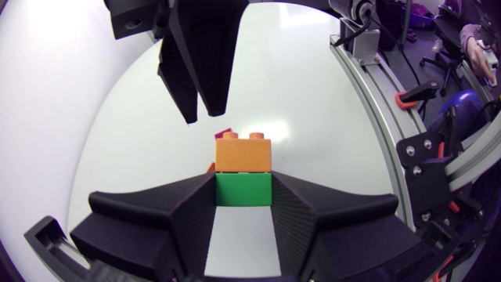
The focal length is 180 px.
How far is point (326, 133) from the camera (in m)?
0.252
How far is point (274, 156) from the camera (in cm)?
26.0
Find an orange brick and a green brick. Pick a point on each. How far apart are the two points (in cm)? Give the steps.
Orange brick: at (243, 153), depth ≈ 10.3 cm
Green brick: at (243, 189), depth ≈ 9.8 cm
Offset in the image plane ≈ 2.0 cm
Depth offset = 10.3 - 9.8 = 0.5 cm
Distance = √(offset in the image plane² + depth offset²) = √(2.0² + 0.5²) = 2.1 cm
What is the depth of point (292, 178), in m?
0.088
